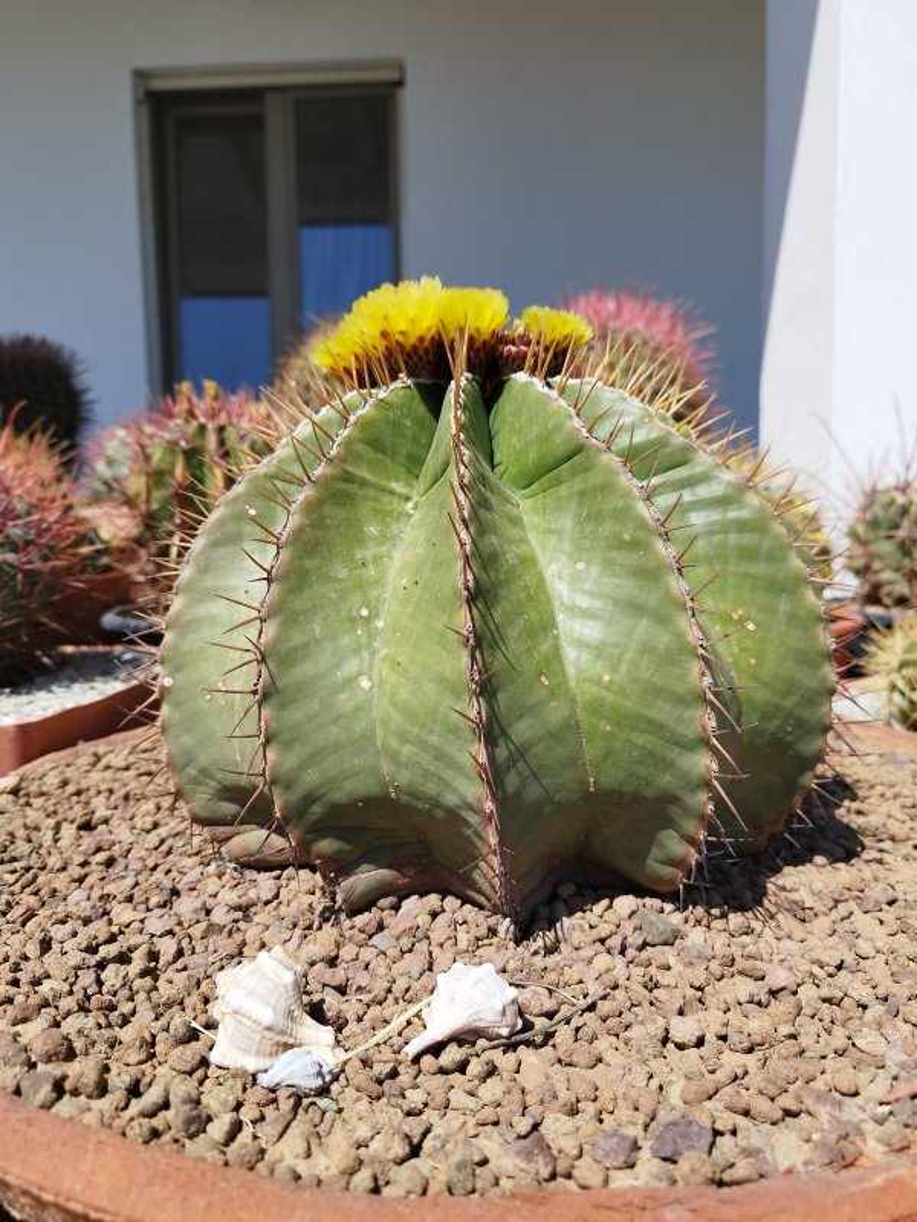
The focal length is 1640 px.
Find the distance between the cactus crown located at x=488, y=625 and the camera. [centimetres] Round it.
67 centimetres
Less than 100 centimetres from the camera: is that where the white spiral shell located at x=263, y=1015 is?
yes
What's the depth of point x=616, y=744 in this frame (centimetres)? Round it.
69 centimetres
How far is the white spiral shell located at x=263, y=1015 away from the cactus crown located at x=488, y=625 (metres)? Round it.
0.18 metres
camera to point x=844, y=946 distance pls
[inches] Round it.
28 inches
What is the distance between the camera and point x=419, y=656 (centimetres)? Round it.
68 centimetres
